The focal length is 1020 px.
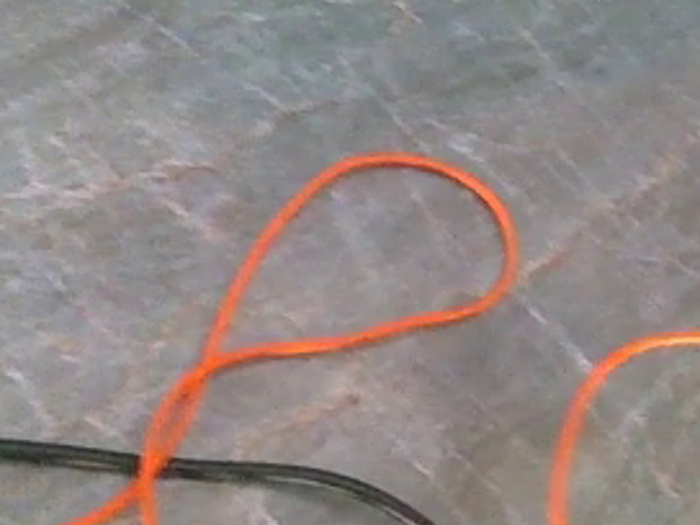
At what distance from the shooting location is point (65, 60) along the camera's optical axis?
20.2 cm

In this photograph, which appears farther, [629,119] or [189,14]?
[629,119]

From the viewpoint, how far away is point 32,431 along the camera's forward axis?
0.573ft

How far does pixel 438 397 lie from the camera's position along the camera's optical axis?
0.656ft

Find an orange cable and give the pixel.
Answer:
(395,163)

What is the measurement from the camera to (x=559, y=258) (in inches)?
8.72

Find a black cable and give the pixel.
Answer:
[343,482]

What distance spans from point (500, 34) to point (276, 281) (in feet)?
0.286

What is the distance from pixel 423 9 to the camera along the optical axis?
23.5cm

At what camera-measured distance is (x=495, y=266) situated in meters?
0.216

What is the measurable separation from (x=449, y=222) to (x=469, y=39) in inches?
1.92

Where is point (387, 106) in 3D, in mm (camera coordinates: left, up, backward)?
(-8, 34, -222)

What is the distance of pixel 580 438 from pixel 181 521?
3.25 inches

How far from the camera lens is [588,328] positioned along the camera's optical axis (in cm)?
21.7

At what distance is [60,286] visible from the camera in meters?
0.185

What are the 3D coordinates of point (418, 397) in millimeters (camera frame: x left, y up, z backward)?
(-14, -27, -199)

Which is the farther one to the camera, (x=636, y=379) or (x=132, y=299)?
(x=636, y=379)

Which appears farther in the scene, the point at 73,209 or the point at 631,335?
the point at 631,335

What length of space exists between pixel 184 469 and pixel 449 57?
112 millimetres
